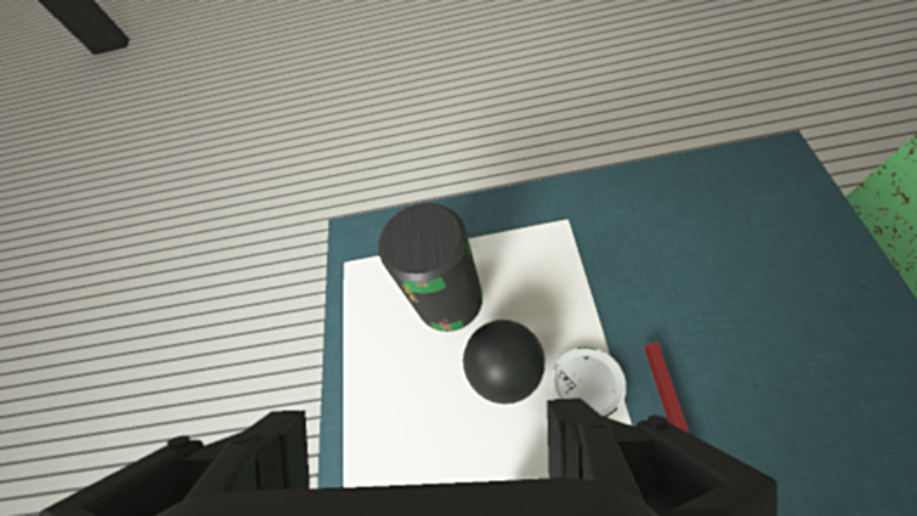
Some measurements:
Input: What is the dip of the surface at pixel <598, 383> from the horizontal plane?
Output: approx. 0 degrees
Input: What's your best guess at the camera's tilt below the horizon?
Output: approx. 61 degrees
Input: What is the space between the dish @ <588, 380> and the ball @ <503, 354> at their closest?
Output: approx. 1.3 cm
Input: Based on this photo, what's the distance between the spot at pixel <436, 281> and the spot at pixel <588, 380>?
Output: approx. 16.3 cm
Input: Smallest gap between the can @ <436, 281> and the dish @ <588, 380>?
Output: approx. 8.2 cm
